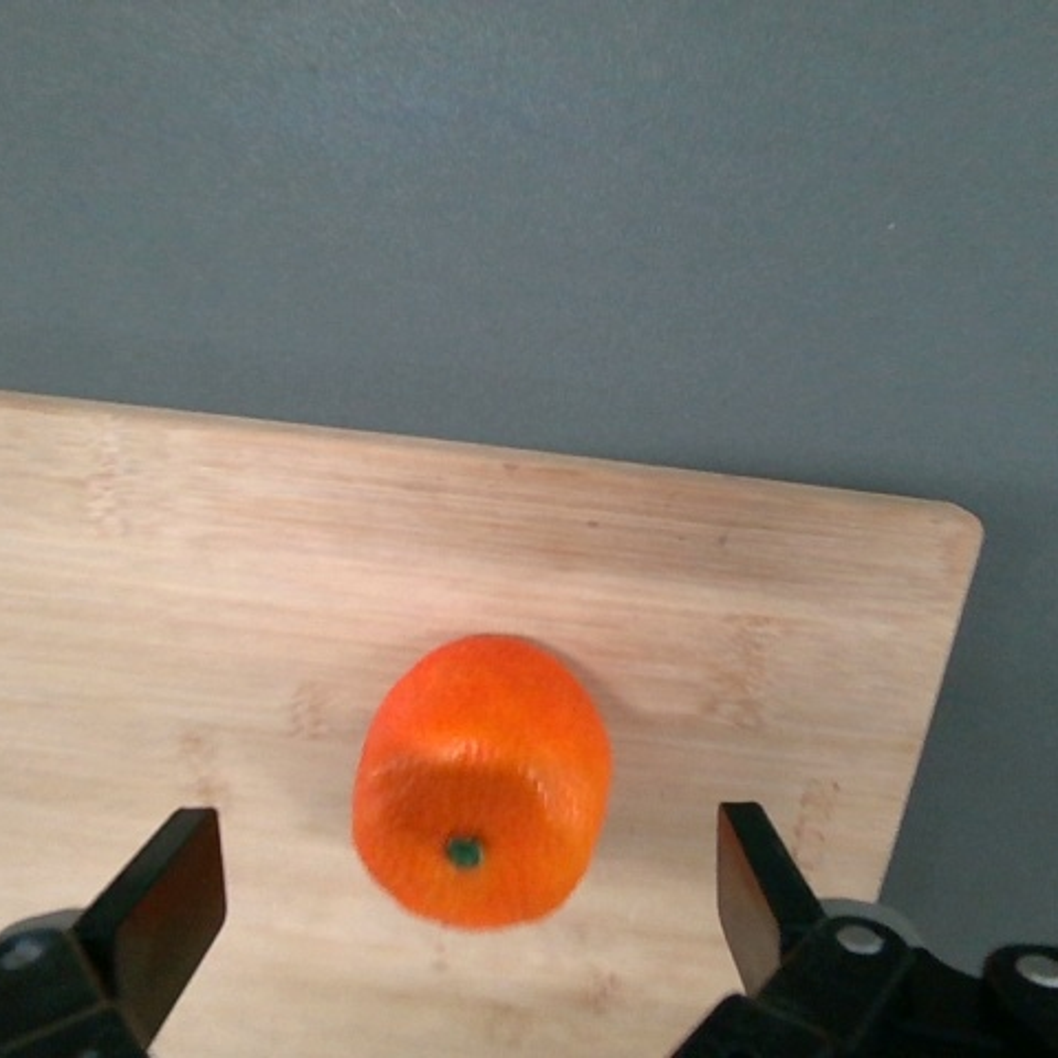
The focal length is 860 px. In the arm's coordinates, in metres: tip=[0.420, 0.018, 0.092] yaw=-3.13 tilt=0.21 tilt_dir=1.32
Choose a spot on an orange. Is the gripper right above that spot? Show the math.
Orange: at (483, 776)
Spot straight below the gripper: (490, 762)
Offset right in the picture: about -0.002 m
Offset up in the picture: about -0.003 m
Picture right, in the arm's axes = (cos(yaw), sin(yaw)) = (cos(-3.13), sin(-3.13)) = (-1.000, -0.012)
Picture up, in the arm's axes = (-sin(yaw), cos(yaw)) = (0.012, -1.000)
Move = offset right * picture right + offset up * picture up = -0.002 * (-1.000, -0.012) + (-0.003) * (0.012, -1.000) = (0.002, 0.003) m
Goal = tip + move = (0.420, 0.018) + (0.002, 0.003) = (0.422, 0.021) m
Length of the move = sqrt(0.002^2 + 0.003^2) = 0.004 m
Lined up (within 0.02 m)? 0.004 < 0.02, so yes
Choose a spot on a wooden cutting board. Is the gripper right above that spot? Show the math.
Wooden cutting board: at (102, 616)
Spot straight below the gripper: (490, 762)
Offset right in the picture: about -0.120 m
Offset up in the picture: about 0.015 m
Picture right, in the arm's axes = (cos(yaw), sin(yaw)) = (cos(-3.13), sin(-3.13)) = (-1.000, -0.012)
Picture up, in the arm's axes = (-sin(yaw), cos(yaw)) = (0.012, -1.000)
Move = offset right * picture right + offset up * picture up = -0.120 * (-1.000, -0.012) + 0.015 * (0.012, -1.000) = (0.120, -0.014) m
Goal = tip + move = (0.420, 0.018) + (0.120, -0.014) = (0.540, 0.004) m
Length of the move = sqrt(0.120^2 + (-0.014)^2) = 0.121 m
Lined up (within 0.02 m)? 0.121 >= 0.02, so no
